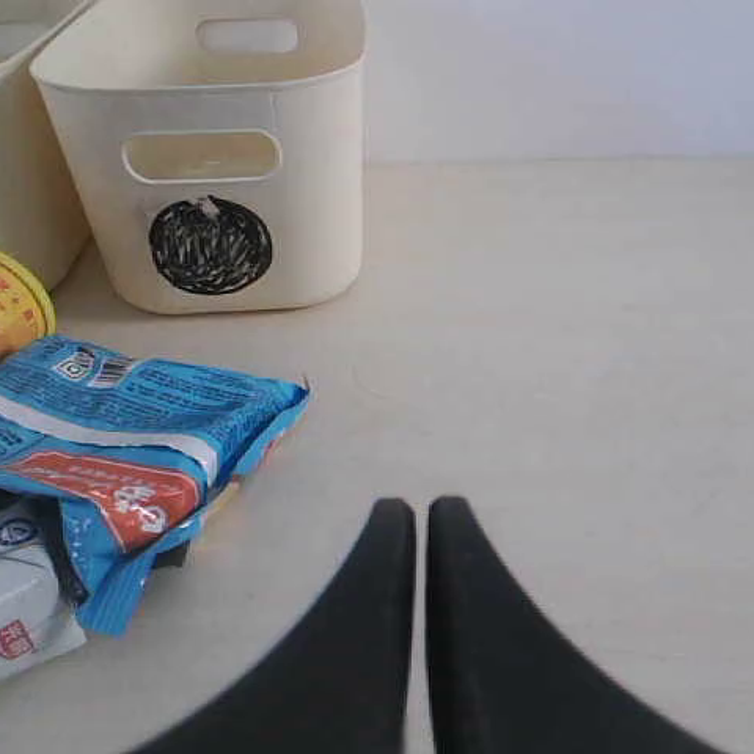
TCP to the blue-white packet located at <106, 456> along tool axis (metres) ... 0.174
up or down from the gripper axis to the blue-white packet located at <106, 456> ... down
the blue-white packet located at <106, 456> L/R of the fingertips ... left
